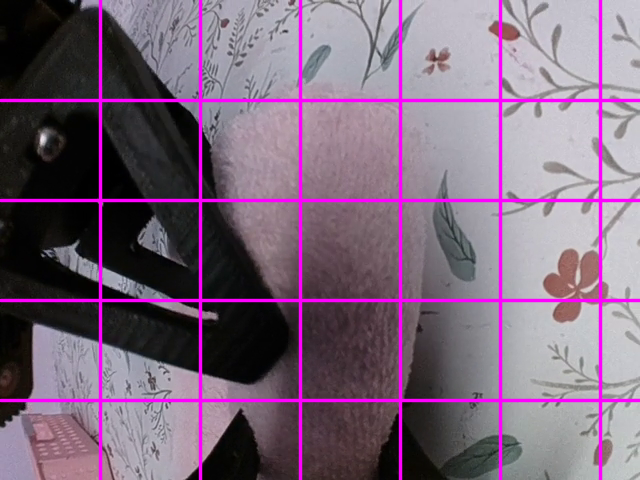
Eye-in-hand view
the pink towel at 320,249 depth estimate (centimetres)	7
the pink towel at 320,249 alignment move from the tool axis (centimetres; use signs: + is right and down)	0, -5
